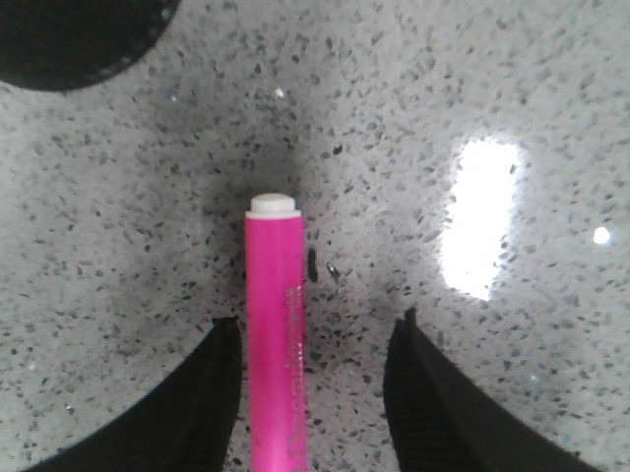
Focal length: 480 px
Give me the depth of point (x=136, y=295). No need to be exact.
15 cm

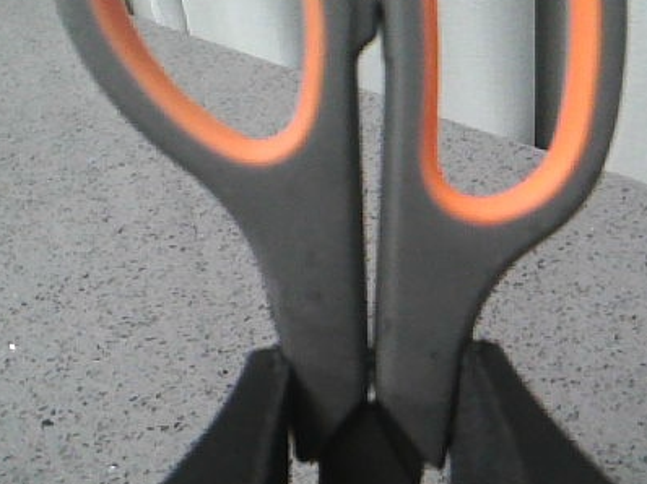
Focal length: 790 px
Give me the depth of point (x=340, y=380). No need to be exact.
10 cm

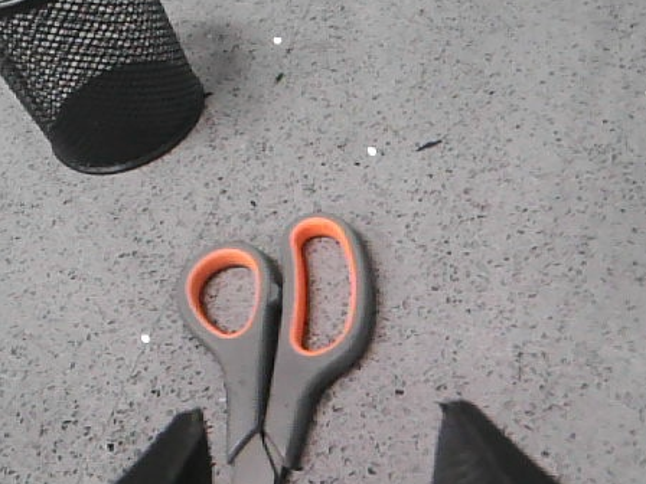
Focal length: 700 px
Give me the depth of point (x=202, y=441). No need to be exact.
10 cm

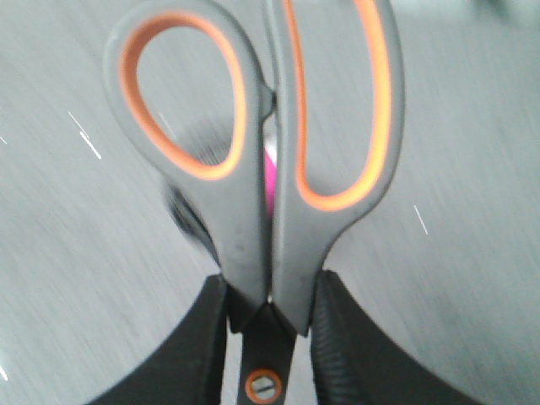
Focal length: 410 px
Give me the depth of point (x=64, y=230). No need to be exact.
41 cm

